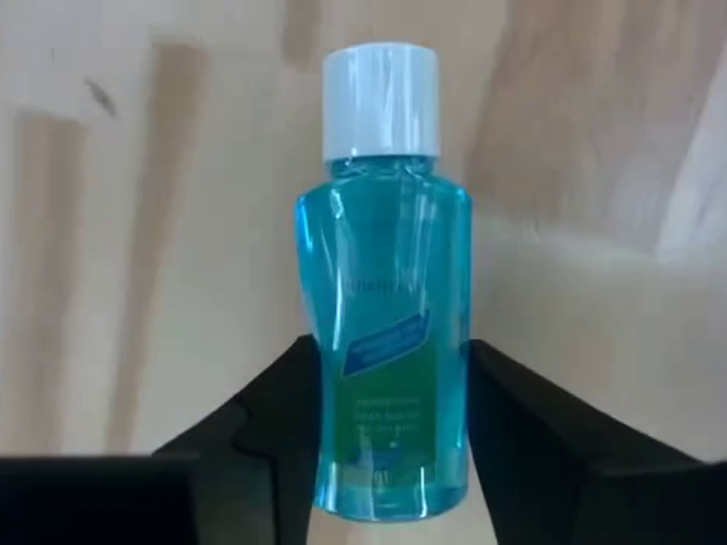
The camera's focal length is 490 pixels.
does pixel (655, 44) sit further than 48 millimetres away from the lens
yes
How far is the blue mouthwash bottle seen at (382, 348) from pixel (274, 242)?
Around 5.8 centimetres, point to point.
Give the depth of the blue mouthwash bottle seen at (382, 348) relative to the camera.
8.7 centimetres, roughly.
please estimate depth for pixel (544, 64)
Depth: 11.4 centimetres.
